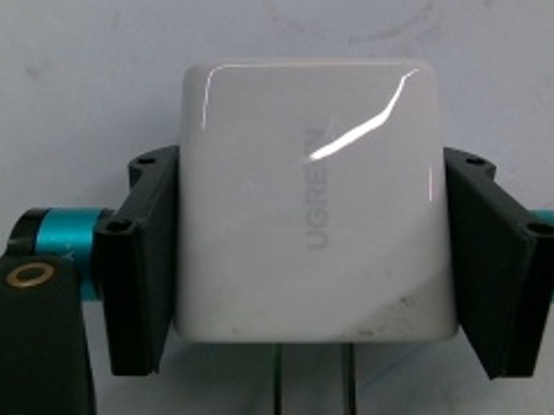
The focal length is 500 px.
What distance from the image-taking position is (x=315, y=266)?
0.07 metres

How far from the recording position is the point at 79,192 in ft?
0.36

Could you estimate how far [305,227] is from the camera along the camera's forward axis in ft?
0.24

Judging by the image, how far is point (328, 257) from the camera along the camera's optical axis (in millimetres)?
73

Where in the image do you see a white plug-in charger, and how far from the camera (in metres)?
(308, 201), 0.074 metres

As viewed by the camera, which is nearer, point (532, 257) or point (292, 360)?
point (532, 257)

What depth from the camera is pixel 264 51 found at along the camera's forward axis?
11.8 centimetres

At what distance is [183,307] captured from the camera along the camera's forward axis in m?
0.07

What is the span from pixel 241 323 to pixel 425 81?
0.05 meters

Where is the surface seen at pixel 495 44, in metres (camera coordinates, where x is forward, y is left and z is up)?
(0.120, -0.052, 0.039)

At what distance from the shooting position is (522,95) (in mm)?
117

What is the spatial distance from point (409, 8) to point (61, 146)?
90 mm

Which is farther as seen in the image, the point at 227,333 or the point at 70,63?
the point at 70,63

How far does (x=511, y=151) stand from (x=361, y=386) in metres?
0.06

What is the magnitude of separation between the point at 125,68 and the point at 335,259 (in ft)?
0.24

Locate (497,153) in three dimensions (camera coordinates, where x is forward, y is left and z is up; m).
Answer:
(0.114, -0.050, 0.012)

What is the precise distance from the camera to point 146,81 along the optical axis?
4.56 inches
